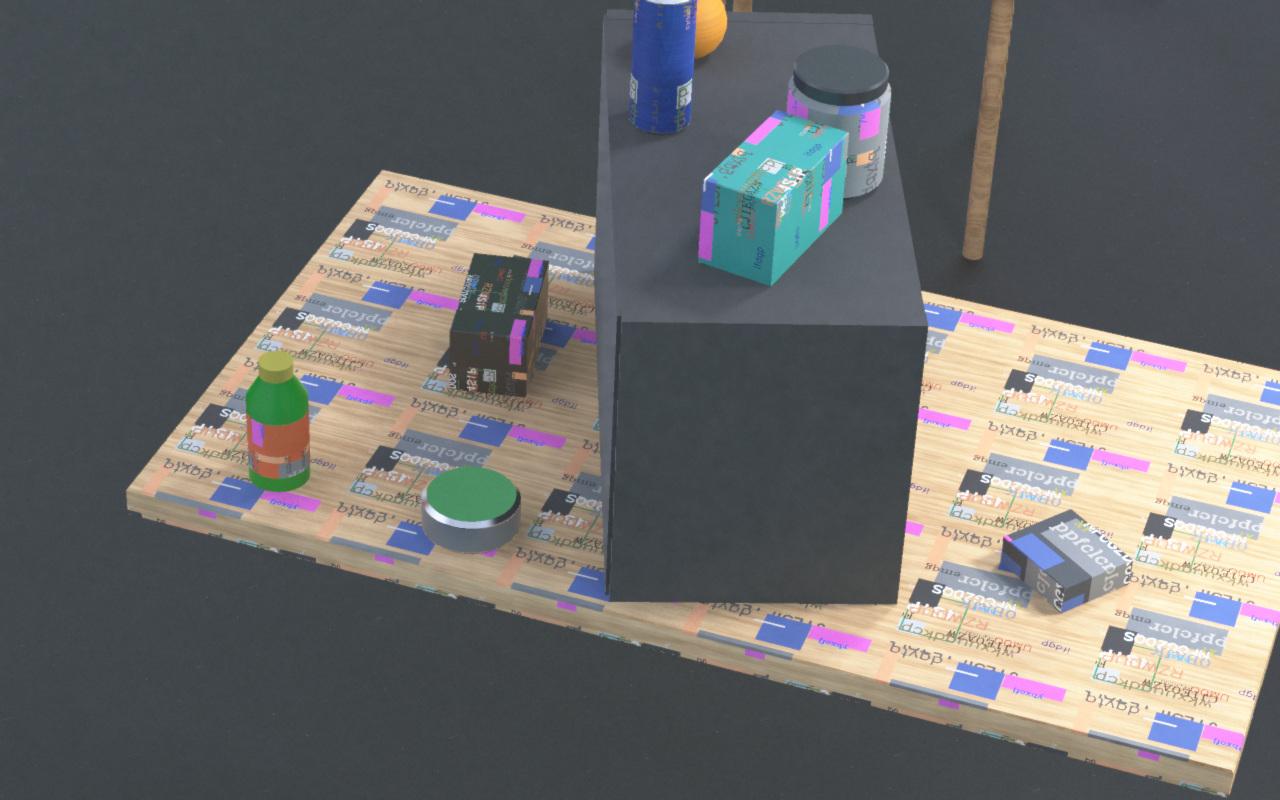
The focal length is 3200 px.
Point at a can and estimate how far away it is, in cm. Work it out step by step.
Location: (471, 510)
Edge pixels: (421, 510), (520, 510)
Size in the image = 520 - 421 = 99 px
Physical size ≈ 8.4 cm
Depth = focal length * physical size / size in the image = 3200 * 8.4 / 99 = 271.5 cm
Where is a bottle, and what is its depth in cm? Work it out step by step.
Location: (278, 426)
Edge pixels: (246, 422), (308, 420)
Size in the image = sqrt((308 - 246)^2 + (422 - 420)^2) = 62 px
Physical size ≈ 5.3 cm
Depth = focal length * physical size / size in the image = 3200 * 5.3 / 62 = 273.5 cm
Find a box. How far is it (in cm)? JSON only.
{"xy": [499, 325], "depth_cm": 288.2}
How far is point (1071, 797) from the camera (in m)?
3.554
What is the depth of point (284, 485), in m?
2.776
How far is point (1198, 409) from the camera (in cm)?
293.3
